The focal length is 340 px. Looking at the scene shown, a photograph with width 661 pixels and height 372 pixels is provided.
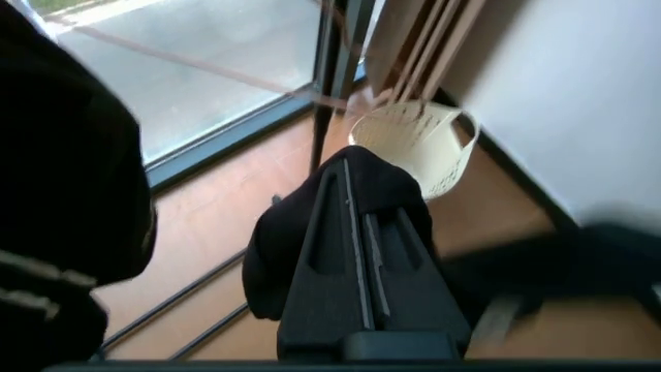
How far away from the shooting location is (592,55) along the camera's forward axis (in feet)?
3.537

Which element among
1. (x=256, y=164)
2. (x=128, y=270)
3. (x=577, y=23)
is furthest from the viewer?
(x=256, y=164)

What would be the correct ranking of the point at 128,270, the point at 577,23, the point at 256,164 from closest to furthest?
the point at 128,270 → the point at 577,23 → the point at 256,164

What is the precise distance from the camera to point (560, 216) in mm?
1466

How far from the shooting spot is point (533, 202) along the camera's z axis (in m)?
1.517

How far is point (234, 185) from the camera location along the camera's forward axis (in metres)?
1.344

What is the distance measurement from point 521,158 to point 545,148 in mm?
134

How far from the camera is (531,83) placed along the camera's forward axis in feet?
4.236

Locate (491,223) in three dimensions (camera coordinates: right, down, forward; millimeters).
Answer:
(703, 160, 1442)

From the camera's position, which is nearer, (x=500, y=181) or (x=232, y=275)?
(x=232, y=275)

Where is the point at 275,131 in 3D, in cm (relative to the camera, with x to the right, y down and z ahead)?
(-22.8, -24.1, 148.2)

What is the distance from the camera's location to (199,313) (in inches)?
43.92

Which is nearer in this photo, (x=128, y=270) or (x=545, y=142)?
(x=128, y=270)

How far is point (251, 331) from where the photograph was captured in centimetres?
110.9

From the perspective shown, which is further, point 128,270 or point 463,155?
point 463,155

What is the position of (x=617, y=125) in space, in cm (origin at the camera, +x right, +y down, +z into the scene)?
(98.1, -20.7, 113.1)

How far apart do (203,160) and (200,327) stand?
2.044 feet

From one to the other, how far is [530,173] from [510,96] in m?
0.372

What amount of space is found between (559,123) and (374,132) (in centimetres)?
71.6

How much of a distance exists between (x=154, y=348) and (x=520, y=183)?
160.6 cm

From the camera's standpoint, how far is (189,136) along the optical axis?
130.9cm

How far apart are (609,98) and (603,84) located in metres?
0.055

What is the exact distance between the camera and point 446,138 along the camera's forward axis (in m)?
1.263
